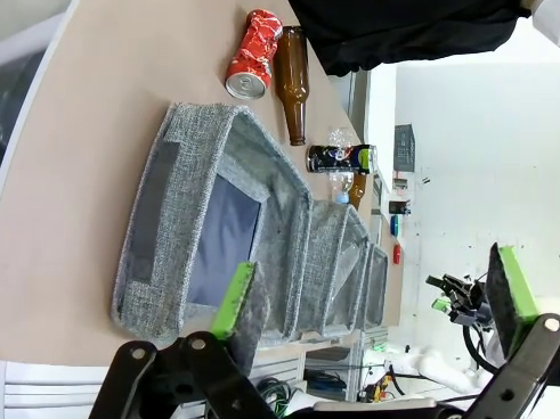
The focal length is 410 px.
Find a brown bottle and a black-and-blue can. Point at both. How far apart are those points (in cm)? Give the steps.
Brown bottle: at (291, 83), depth ≈ 64.2 cm
Black-and-blue can: at (338, 158), depth ≈ 78.9 cm
Gap across the image ≈ 14.7 cm
Depth gap = 78.9 - 64.2 = 14.7 cm
Total distance = √(gap across the image² + depth gap²) = √(14.7² + 14.7²) = 20.8 cm
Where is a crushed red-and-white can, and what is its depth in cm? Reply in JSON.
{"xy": [254, 54], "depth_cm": 51.9}
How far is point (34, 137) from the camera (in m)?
0.259
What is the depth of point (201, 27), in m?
0.462
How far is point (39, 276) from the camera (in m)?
0.256
